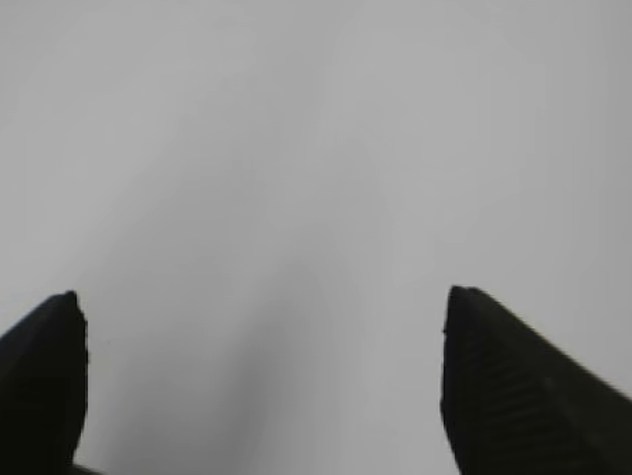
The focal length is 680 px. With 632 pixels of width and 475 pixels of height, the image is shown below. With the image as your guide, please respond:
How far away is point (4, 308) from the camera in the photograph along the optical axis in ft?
1.104

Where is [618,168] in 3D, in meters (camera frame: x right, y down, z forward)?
(0.190, -0.044, 0.446)

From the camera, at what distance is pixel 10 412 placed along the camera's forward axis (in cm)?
8.7

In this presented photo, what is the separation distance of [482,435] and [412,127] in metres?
0.341

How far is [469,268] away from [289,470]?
14.9 centimetres

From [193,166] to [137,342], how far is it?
0.107 m

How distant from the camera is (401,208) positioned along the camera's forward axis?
1.325 feet

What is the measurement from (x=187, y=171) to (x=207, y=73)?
73mm

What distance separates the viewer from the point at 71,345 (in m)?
0.109

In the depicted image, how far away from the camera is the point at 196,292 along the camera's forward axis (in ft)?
1.175

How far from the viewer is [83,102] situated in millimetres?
396

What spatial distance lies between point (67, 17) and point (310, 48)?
15.7 centimetres

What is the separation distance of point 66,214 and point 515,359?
314mm

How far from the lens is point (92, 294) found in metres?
0.348

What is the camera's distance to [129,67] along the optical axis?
41.3 cm

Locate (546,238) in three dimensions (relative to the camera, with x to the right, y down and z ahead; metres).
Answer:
(0.134, 0.000, 0.413)

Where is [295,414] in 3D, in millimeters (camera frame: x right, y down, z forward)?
(-11, 86, 341)

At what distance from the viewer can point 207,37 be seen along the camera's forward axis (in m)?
0.435
